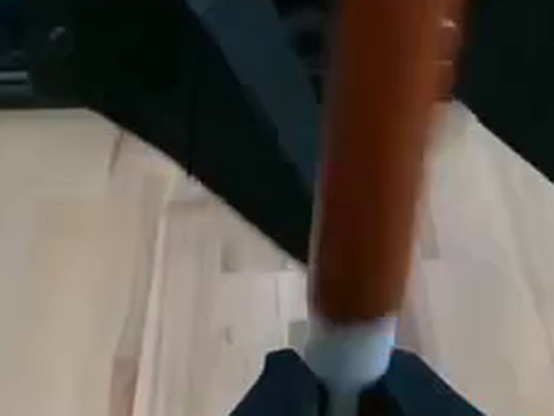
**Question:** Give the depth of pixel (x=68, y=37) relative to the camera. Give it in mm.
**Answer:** 134 millimeters.

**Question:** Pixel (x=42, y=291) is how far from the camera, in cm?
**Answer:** 50.0 centimeters.

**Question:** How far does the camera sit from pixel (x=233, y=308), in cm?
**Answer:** 48.6 centimeters.

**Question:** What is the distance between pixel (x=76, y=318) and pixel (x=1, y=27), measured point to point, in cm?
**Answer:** 35.0 centimeters.

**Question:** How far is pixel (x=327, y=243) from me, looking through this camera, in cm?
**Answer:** 8.6 centimeters.

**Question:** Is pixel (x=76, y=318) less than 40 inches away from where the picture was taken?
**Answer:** Yes.

